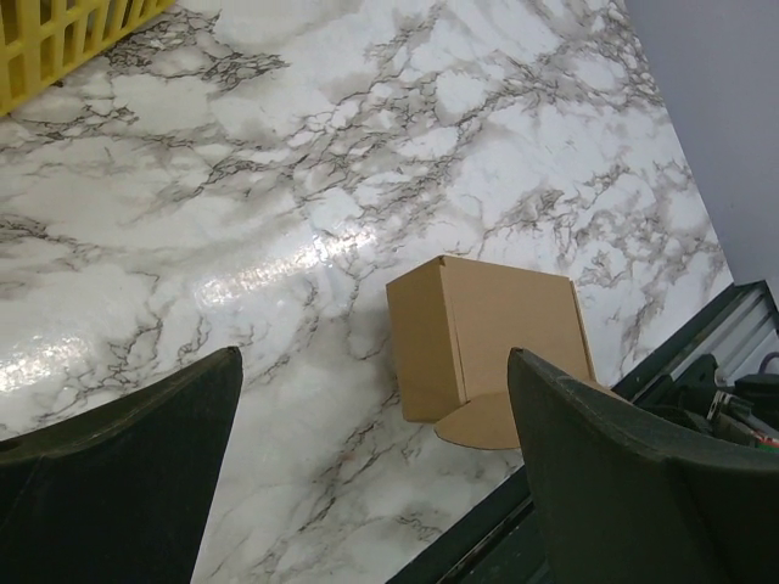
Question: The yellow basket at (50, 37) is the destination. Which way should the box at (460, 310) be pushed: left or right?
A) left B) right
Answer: A

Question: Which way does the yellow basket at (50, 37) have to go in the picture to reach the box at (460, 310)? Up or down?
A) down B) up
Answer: A

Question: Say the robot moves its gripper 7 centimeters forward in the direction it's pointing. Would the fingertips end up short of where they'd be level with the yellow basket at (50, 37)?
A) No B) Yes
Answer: B

